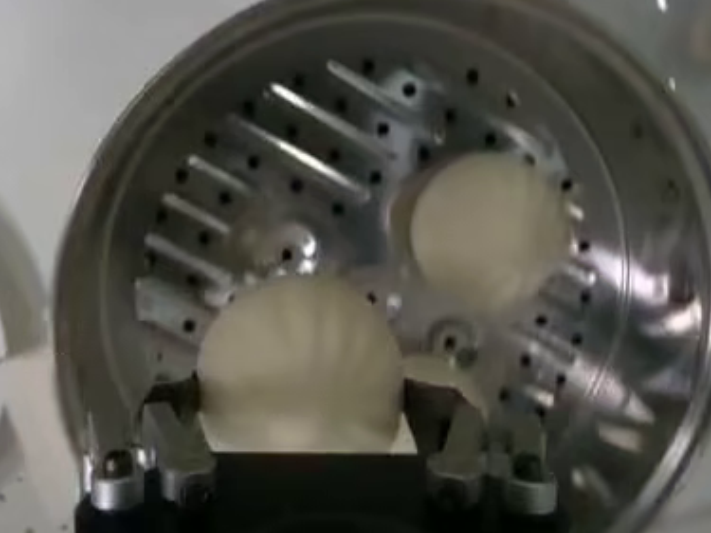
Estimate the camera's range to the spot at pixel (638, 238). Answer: About 34.3 cm.
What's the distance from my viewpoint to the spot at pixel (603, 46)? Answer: It's roughly 26.0 cm from the lens.
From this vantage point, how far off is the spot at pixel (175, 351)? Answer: Around 32.4 cm.
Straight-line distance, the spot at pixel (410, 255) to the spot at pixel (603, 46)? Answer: 13.2 cm
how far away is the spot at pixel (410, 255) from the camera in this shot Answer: The camera is 33.6 cm from the spot at pixel (410, 255).
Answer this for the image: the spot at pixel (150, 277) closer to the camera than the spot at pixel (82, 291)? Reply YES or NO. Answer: NO
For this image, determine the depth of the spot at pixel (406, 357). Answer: 34.8 cm or so.
